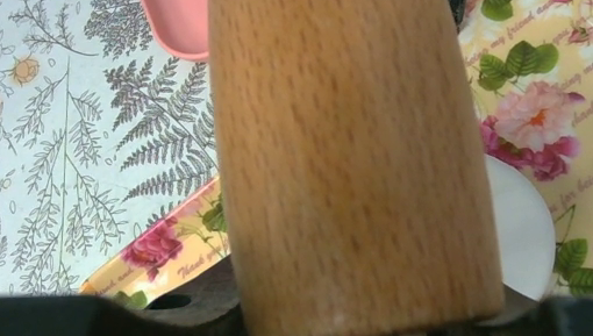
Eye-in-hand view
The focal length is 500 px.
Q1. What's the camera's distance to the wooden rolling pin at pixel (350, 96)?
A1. Maybe 6.4 centimetres.

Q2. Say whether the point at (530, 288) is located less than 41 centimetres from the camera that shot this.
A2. yes

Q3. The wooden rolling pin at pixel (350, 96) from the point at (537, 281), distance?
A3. 15.6 centimetres

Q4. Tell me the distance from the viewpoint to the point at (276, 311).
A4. 6.4 centimetres, roughly.

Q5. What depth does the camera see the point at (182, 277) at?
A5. 25.8 centimetres, roughly.

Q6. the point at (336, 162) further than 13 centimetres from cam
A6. no

